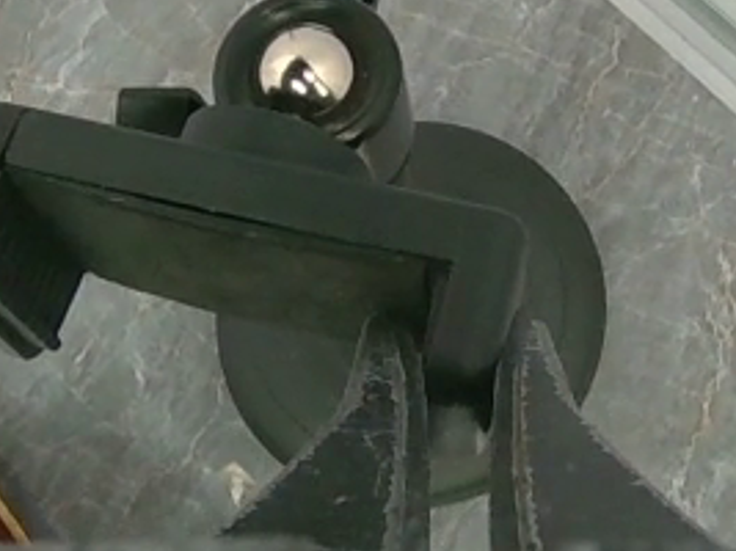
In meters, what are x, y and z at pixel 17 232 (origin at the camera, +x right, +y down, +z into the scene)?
(-0.045, -0.006, 0.144)

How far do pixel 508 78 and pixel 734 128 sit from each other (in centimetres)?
7.2

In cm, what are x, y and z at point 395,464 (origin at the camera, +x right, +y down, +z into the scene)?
(0.3, 1.6, 9.6)

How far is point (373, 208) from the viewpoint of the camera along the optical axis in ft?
0.43

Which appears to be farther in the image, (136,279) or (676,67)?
(676,67)

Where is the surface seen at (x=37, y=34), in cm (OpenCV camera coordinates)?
(-10.9, -8.1, 36.6)

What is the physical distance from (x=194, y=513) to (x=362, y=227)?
208 mm

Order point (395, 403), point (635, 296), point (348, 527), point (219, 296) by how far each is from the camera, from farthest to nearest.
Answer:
1. point (635, 296)
2. point (219, 296)
3. point (395, 403)
4. point (348, 527)

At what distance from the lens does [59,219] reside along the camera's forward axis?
14.5 centimetres

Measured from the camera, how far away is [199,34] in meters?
0.36

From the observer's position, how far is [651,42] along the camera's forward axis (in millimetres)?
332

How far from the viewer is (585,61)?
33.4 cm

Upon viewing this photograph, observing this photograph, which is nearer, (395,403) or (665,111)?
(395,403)

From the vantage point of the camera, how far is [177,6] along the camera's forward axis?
1.183ft

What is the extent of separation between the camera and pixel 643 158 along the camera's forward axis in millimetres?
323

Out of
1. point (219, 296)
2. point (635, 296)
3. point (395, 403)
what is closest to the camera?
point (395, 403)

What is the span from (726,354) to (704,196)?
1.89 inches

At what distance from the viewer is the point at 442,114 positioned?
33.6 centimetres

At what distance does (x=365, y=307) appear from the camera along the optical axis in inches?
5.62

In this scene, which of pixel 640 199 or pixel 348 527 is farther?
pixel 640 199

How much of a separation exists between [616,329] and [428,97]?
3.68 inches

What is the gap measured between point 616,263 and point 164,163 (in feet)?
0.68

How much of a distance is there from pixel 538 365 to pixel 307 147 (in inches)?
1.74
